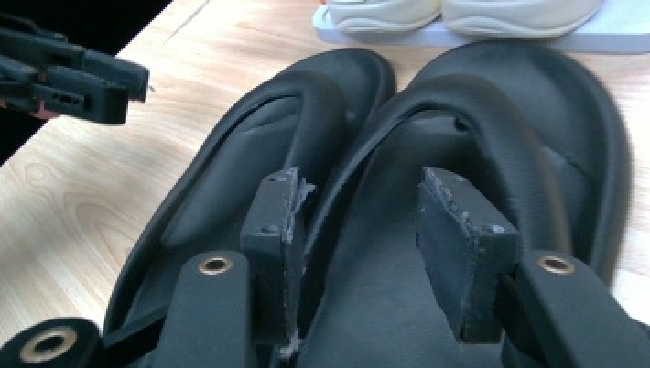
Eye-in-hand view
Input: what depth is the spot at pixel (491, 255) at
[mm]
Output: approximately 73 mm
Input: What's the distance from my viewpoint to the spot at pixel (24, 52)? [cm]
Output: approximately 23.9 cm
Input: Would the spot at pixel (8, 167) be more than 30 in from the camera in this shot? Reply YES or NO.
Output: NO
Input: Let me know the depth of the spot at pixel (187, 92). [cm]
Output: approximately 35.8 cm
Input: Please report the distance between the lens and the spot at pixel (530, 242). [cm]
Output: approximately 10.1 cm
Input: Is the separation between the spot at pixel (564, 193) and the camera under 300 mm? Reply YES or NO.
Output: YES
